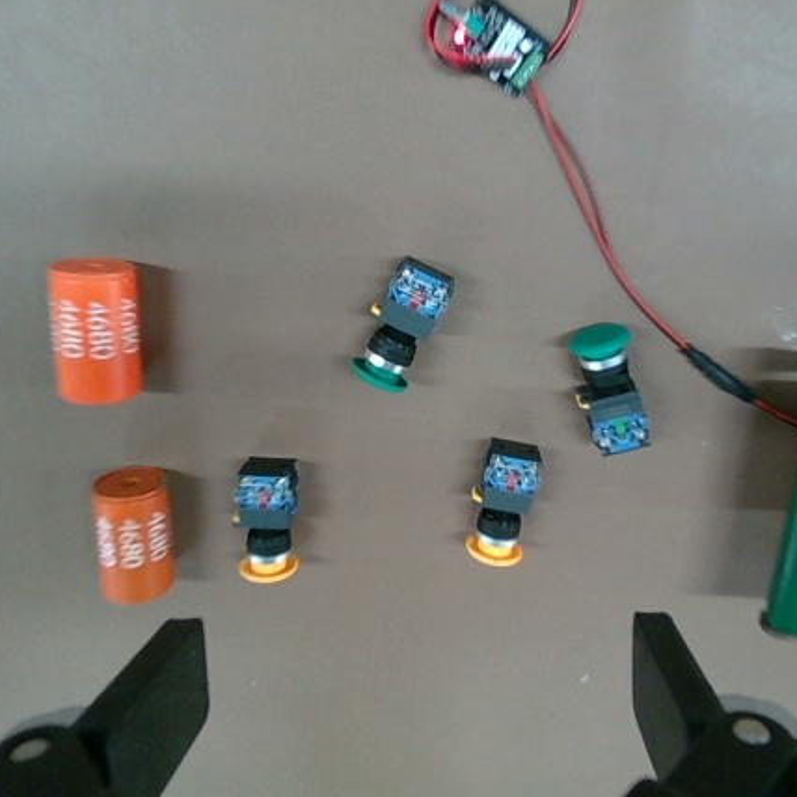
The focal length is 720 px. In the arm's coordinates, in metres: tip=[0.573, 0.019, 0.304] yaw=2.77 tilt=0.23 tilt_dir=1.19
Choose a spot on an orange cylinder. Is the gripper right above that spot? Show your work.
Orange cylinder: pixel (94, 289)
Spot straight below the gripper: (453, 302)
Gap right in the picture ≈ -0.204 m
Gap up in the picture ≈ 0.024 m
Picture right, in the arm's axes = (cos(yaw), sin(yaw)) = (cos(2.77), sin(2.77)) = (-0.932, 0.363)
Picture up, in the arm's axes = (-sin(yaw), cos(yaw)) = (-0.363, -0.932)
Move = gap right · picture right + gap up · picture up = -0.204 · (-0.932, 0.363) + 0.024 · (-0.363, -0.932) = (0.181, -0.096) m
Goal = tip + move = (0.573, 0.019) + (0.181, -0.096) = (0.754, -0.077) m
Distance to move = √(0.181² + (-0.096)²) = 0.205 m
Lined up (within 0.02 m)? 0.205 ≥ 0.02, so no
